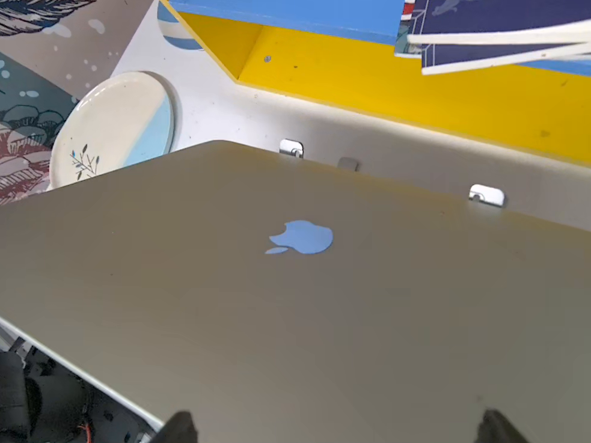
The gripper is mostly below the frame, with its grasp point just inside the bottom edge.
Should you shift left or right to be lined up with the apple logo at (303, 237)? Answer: From what I can see, left.
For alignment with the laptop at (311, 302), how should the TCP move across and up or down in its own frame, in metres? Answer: The gripper should go 0.011 m to the left and 0.020 m down.
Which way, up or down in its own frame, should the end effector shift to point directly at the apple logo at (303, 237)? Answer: It's down in the gripper's frame.
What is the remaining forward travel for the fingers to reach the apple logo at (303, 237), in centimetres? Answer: 11.9 cm from the fingertips.
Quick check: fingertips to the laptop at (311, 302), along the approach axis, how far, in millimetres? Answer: 68 mm ahead.
